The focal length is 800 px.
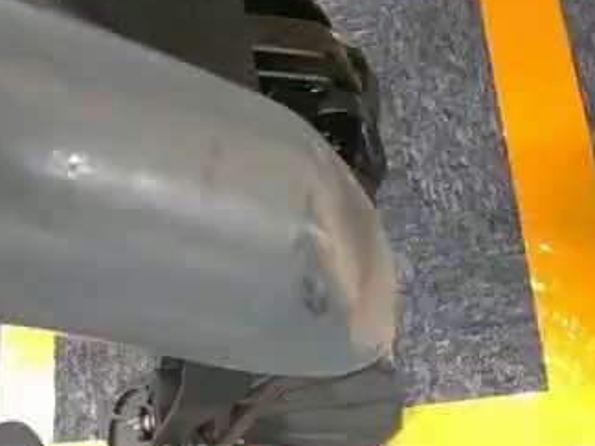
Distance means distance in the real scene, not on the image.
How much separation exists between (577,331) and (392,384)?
0.156m

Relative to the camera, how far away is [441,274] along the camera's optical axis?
0.740 meters

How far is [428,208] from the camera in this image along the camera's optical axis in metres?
0.764

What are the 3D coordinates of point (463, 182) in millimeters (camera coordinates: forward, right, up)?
(772, 145, 35)

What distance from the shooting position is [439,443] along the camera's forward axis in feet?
2.249

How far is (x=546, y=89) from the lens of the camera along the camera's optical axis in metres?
0.801

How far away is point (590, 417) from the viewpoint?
687 millimetres

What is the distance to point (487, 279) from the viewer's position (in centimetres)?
73.5

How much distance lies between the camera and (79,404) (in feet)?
2.478

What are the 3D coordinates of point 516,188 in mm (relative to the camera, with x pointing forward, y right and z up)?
(765, 189, 29)

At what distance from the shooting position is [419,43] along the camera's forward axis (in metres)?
0.832

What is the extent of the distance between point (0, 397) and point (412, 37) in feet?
1.798

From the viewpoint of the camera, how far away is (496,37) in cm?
82.6

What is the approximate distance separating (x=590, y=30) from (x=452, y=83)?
5.18 inches

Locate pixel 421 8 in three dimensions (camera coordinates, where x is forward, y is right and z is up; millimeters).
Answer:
(849, 117, 213)
